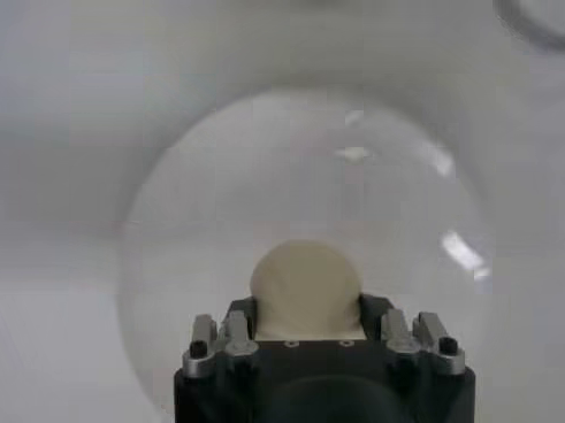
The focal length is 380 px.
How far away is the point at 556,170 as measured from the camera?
0.363 m

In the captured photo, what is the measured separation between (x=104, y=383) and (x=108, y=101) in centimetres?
22.7

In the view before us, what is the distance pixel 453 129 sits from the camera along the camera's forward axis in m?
0.349

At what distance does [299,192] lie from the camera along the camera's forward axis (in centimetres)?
32.2

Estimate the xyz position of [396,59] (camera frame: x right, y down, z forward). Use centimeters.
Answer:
(10.3, -13.8, 34.1)

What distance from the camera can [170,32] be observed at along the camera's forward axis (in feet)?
1.034

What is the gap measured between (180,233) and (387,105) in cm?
21.2

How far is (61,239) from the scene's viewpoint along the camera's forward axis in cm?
30.3

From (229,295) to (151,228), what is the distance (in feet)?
0.273

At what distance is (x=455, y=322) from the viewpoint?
34.6 centimetres

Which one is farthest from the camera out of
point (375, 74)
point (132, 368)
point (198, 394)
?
point (375, 74)

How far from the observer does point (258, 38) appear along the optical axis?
0.325 metres

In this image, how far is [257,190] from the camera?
12.46 inches

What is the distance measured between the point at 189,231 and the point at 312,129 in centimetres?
13.1

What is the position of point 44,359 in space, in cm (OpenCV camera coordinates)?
(-18.8, 11.7, 29.9)

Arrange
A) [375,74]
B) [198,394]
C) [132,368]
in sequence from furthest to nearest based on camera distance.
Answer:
[375,74] → [132,368] → [198,394]

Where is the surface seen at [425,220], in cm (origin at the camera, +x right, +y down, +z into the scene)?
(12.7, 0.8, 33.4)

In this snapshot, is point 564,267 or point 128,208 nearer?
point 128,208

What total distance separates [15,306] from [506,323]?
43.3cm

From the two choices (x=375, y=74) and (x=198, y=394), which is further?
(x=375, y=74)

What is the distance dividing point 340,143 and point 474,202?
0.441 feet

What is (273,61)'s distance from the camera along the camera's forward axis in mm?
326

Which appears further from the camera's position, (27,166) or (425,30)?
(425,30)
